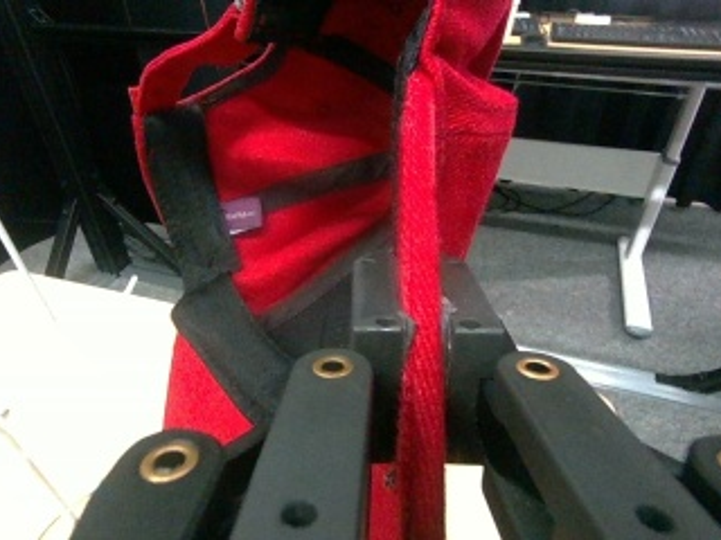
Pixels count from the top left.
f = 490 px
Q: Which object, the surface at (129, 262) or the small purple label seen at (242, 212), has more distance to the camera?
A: The surface at (129, 262)
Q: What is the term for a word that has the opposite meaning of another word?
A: Such a word is called an antonym.
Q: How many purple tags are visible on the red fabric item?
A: There is one purple tag visible.
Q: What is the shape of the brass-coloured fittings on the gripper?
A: Round and ring-like
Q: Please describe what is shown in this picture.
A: A black robotic gripper is positioned at the edge of a red fabric item with black straps, above a pale surface in a room with grey carpet and a table in the background.
